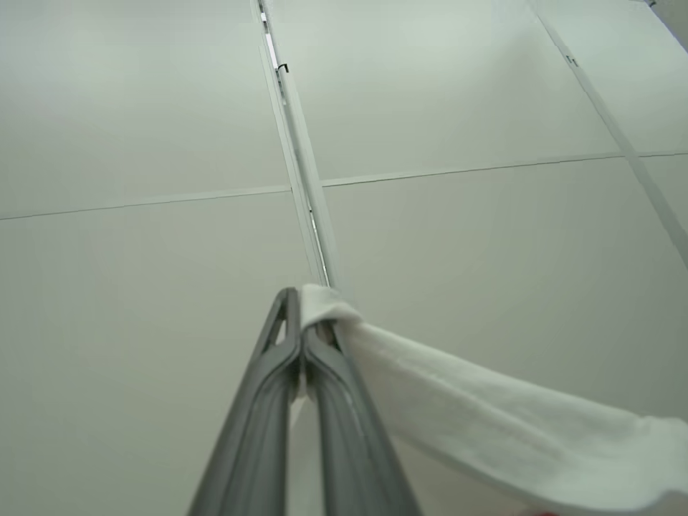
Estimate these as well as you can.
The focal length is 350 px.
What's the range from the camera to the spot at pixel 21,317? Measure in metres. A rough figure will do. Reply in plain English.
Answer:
In this image, the depth of the spot at pixel 21,317 is roughly 0.59m.
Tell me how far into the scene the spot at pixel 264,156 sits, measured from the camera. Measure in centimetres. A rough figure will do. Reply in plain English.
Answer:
From the viewpoint of this photo, the spot at pixel 264,156 is 84cm away.
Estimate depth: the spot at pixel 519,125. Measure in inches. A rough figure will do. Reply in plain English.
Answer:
The spot at pixel 519,125 is at a depth of 42in.
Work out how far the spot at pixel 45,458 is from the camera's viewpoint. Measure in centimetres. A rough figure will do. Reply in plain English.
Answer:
The spot at pixel 45,458 has a depth from the camera of 53cm.
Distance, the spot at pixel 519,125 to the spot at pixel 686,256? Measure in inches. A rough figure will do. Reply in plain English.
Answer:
The vector from the spot at pixel 519,125 to the spot at pixel 686,256 has a length of 22in.
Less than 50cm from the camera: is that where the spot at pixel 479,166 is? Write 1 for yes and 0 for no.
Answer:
0
